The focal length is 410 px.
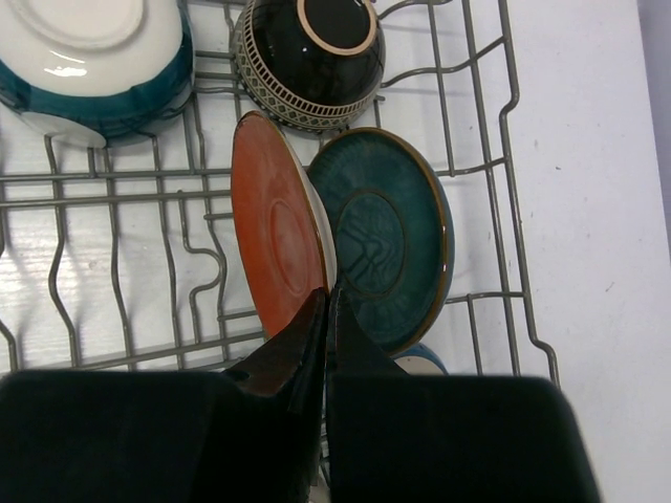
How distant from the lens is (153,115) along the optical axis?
0.239 m

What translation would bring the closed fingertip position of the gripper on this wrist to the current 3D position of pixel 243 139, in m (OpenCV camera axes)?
(-0.041, -0.070, 0.043)

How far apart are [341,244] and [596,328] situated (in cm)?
32.8

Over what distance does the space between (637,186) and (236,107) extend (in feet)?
1.550

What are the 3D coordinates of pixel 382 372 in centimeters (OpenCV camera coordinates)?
(0.7, 2.3, 7.7)

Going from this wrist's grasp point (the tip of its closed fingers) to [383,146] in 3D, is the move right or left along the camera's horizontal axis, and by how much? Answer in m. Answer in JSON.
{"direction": "right", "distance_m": 0.028}

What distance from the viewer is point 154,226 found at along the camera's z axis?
0.270 meters

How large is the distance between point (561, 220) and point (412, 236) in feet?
0.918

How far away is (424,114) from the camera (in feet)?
1.209

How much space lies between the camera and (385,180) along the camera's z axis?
9.46 inches

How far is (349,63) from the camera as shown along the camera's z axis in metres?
0.267

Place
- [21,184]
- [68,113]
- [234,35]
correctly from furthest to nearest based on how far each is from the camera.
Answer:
[234,35]
[21,184]
[68,113]

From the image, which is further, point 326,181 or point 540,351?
point 540,351

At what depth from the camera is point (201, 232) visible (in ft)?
0.926

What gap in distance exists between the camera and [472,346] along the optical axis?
37.0 centimetres

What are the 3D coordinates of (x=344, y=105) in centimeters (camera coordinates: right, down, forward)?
(0.0, -10.0, 28.5)

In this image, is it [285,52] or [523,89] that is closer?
[285,52]

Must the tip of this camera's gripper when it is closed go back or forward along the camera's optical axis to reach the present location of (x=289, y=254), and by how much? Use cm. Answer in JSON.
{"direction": "forward", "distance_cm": 4.0}

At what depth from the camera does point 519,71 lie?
42.2 centimetres

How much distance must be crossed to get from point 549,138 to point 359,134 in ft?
0.933

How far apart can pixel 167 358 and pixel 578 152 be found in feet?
1.483

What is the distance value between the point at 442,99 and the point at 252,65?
17.1 centimetres

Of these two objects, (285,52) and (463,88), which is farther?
(463,88)

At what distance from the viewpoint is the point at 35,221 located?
24.3 cm

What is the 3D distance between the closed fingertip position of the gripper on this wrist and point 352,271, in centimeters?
12.5

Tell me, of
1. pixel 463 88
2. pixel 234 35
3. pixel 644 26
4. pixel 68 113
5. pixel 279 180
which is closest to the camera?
pixel 279 180

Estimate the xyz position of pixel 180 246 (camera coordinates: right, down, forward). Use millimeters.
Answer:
(-110, -2, 276)
